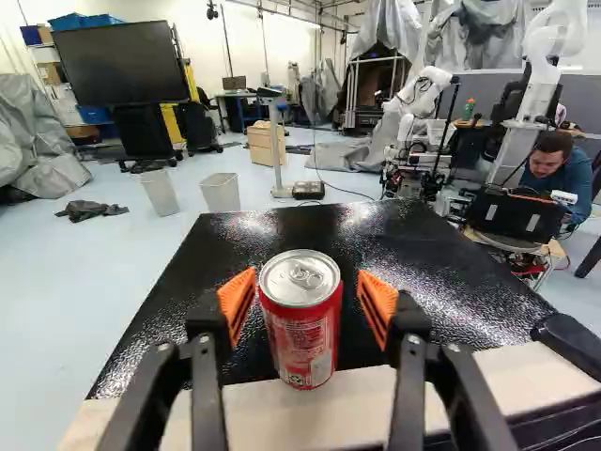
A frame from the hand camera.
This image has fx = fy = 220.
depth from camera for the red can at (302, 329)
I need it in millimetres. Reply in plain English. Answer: From the viewpoint of this photo, the red can at (302, 329) is 143 mm away.
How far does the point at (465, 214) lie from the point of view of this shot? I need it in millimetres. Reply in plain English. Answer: The distance between the lens and the point at (465, 214) is 1146 mm.
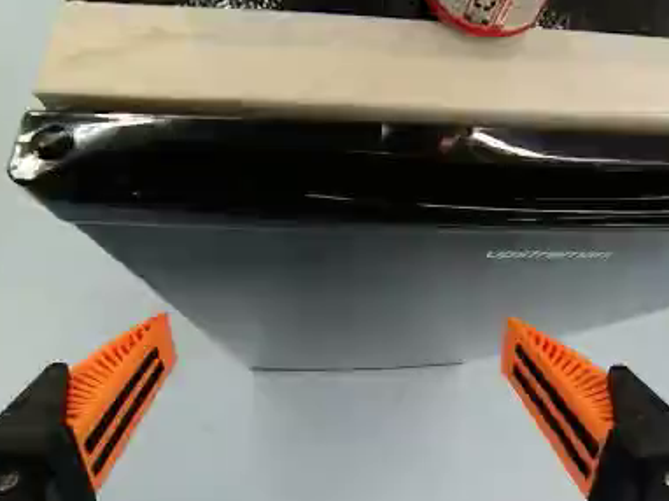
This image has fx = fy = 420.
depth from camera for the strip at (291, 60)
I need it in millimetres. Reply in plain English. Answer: From the viewpoint of this photo, the strip at (291, 60) is 187 mm away.
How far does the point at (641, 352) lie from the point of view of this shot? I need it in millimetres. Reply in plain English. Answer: The distance between the lens and the point at (641, 352) is 970 mm.
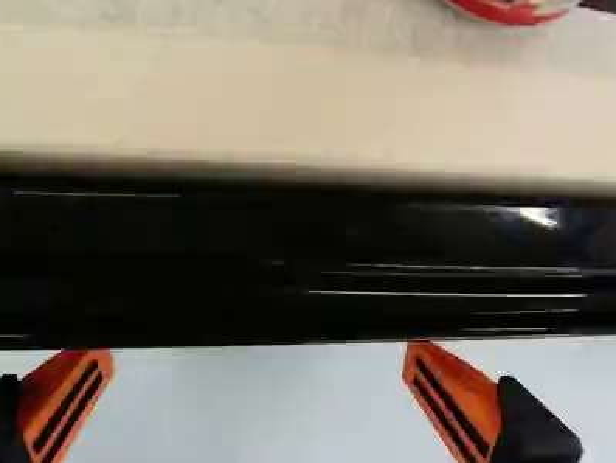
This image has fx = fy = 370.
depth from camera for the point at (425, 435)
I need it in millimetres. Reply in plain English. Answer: From the viewpoint of this photo, the point at (425, 435) is 893 mm away.
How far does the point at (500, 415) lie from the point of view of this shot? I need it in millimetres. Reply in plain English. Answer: The distance between the lens and the point at (500, 415) is 125 mm.
